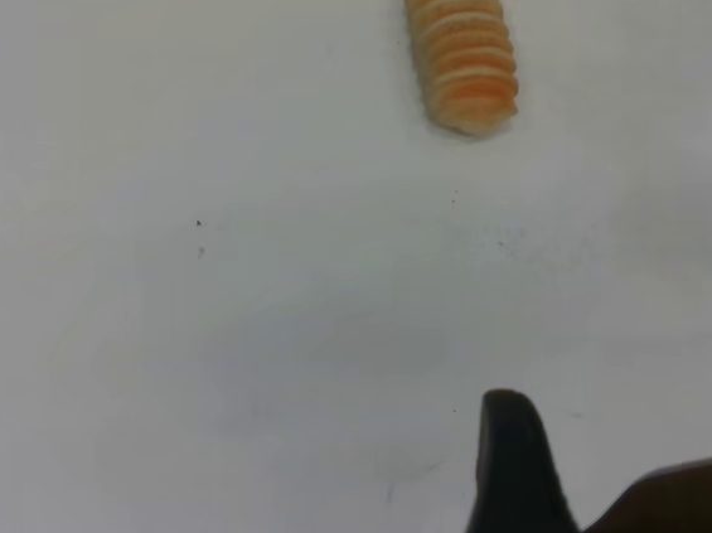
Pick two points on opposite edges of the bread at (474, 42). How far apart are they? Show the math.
Physical span ≈ 6.3 cm
Edges: (415, 55), (508, 35)
Apparent span = √((508 − 415)² + (55 − 35)²) = 95 px
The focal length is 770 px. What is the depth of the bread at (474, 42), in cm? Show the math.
Depth = focal length × physical span / apparent span = 770 × 6.3 / 95 = 51.1 cm
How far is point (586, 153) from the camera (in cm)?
50.6
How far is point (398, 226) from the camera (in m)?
0.49
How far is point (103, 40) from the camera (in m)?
0.56
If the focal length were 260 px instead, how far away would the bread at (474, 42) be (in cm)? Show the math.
Depth = focal length × physical span / apparent span = 260 × 6.3 / 95 = 17.2 cm
